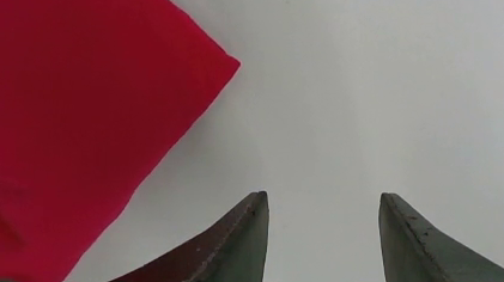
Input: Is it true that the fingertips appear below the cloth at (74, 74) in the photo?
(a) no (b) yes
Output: (b) yes
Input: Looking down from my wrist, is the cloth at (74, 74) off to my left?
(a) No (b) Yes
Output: (b) Yes
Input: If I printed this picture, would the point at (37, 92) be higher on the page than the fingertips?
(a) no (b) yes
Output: (b) yes
